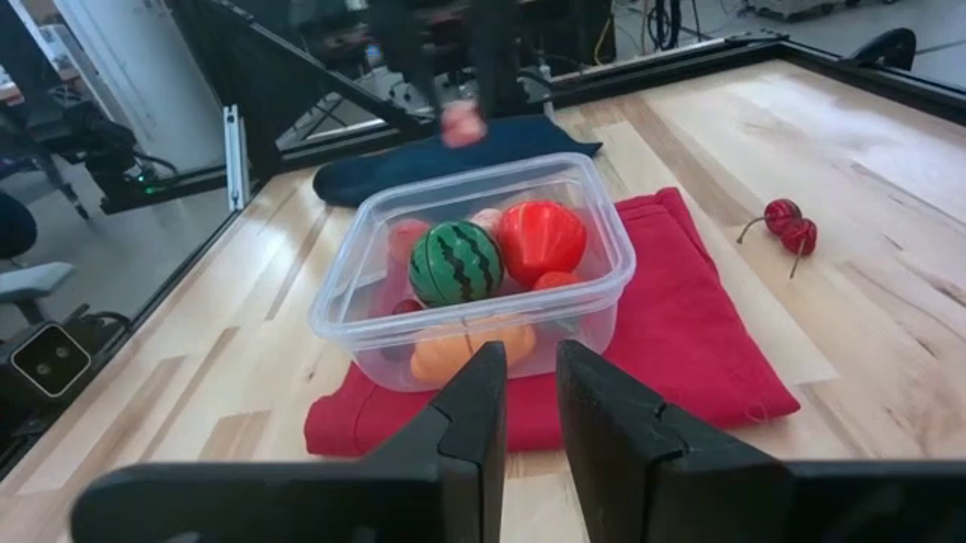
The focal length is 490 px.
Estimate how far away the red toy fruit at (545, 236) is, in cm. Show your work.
Physical size ≈ 5.6 cm
Endpoints: (502, 254), (582, 222)
Size in pixels = sqrt((582 - 502)^2 + (254 - 222)^2) = 86 px
Depth = focal length * physical size / size in pixels = 490 * 5.6 / 86 = 31.9 cm
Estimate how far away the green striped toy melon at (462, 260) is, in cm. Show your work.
Physical size ≈ 5.8 cm
Endpoints: (409, 269), (500, 254)
Size in pixels = sqrt((500 - 409)^2 + (269 - 254)^2) = 92 px
Depth = focal length * physical size / size in pixels = 490 * 5.8 / 92 = 30.9 cm
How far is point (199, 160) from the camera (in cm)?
78.1
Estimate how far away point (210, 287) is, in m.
0.469
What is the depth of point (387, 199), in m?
0.363
